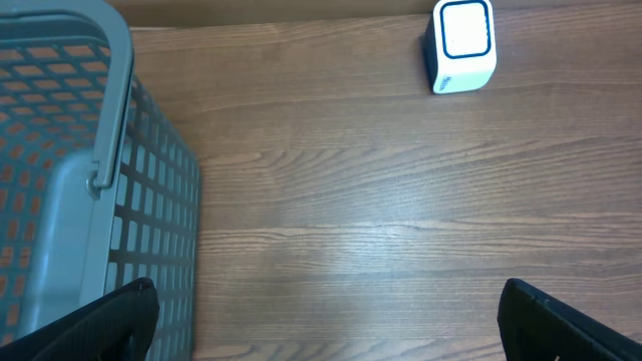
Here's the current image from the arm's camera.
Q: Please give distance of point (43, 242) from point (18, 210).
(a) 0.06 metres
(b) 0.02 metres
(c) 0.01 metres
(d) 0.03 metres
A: a
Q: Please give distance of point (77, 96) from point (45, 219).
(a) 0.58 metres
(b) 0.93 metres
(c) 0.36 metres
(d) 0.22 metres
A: d
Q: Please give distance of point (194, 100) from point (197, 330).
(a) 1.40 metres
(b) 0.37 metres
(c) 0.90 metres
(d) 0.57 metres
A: b
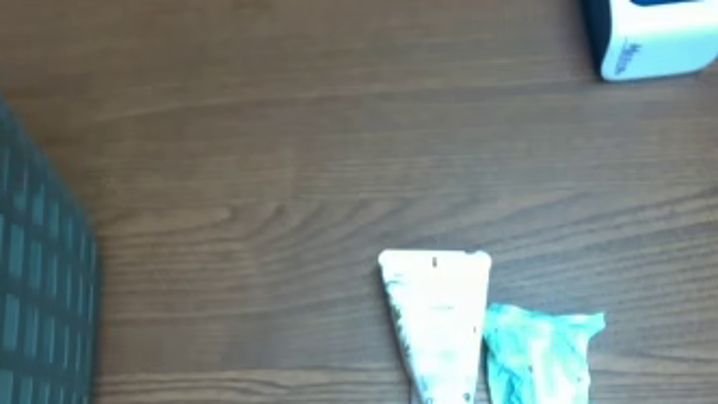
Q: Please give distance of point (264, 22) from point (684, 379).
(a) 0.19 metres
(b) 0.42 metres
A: b
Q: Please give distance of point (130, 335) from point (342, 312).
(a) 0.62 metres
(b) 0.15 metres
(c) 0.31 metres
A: b
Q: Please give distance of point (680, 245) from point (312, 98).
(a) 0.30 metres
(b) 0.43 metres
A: a
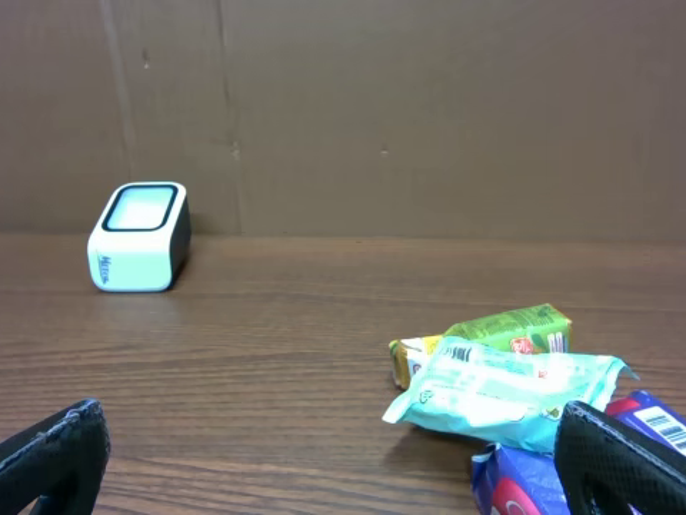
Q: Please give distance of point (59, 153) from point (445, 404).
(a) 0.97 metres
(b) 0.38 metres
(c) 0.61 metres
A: c
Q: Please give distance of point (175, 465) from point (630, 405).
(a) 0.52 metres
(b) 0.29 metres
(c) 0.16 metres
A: b
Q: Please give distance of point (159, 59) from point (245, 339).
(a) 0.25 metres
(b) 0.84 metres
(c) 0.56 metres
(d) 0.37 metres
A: d
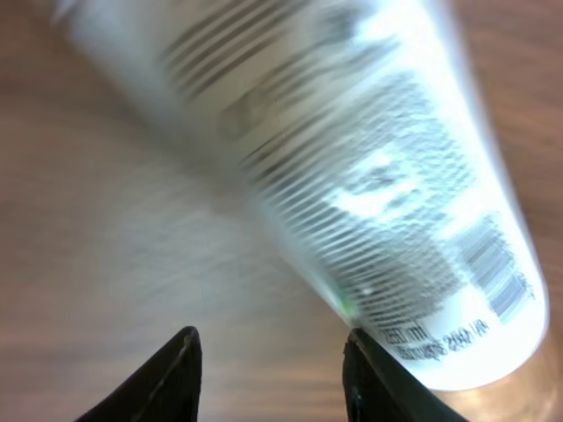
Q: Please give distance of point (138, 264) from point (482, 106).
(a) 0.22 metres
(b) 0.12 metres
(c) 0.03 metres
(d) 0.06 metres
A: b
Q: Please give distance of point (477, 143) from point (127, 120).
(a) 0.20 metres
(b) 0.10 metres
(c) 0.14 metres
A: b
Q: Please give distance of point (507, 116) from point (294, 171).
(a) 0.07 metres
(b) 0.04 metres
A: a
